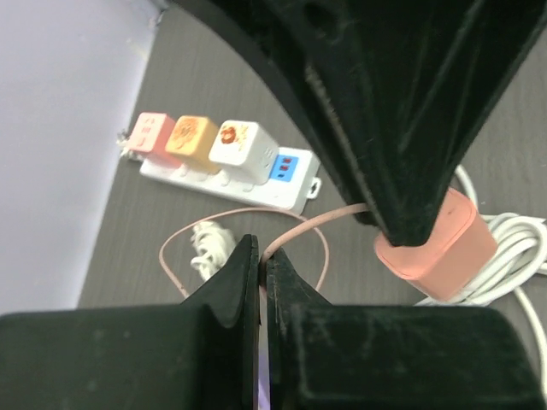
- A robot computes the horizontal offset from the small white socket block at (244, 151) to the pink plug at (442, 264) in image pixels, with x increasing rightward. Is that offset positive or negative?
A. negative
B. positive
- B
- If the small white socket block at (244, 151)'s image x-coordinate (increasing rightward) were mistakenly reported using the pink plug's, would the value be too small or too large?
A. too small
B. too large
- B
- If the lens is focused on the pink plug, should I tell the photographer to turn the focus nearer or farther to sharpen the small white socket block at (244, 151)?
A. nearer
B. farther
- B
